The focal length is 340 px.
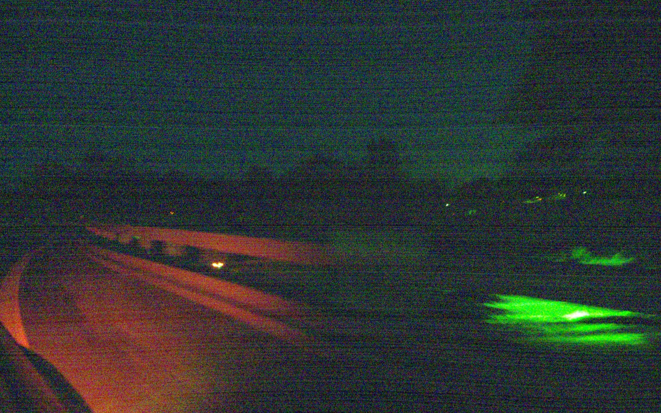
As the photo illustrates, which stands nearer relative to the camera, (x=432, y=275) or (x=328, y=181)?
(x=432, y=275)

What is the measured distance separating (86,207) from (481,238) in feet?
271

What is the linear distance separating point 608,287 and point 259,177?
58.5 m

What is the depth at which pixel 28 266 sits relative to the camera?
14.4 meters

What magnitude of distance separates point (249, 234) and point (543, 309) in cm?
6978

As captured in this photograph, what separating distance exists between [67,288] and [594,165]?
52.7 ft

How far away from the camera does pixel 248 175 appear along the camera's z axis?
70662 millimetres

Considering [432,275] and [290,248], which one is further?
[290,248]

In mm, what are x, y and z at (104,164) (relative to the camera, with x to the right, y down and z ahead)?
(-49544, -8856, 76961)

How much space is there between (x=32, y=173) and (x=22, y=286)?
2713 inches

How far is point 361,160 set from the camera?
227 feet

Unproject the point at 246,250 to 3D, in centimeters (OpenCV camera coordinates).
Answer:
(-1347, 745, 5871)

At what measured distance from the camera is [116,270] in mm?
6801

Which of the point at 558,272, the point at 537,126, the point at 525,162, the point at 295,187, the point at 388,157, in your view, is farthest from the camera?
the point at 388,157

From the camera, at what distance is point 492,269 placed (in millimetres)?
8737

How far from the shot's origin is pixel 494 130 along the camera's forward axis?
11.6 m

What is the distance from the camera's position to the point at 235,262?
13.1ft

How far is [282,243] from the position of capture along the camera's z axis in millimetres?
62077

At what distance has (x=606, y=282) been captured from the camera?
2479cm

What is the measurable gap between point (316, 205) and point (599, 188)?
43.8 m

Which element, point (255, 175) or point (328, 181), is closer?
point (328, 181)

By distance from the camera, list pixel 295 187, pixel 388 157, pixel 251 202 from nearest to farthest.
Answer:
pixel 295 187 → pixel 388 157 → pixel 251 202

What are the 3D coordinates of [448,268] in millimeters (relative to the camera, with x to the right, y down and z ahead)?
(2955, 1467, 8253)
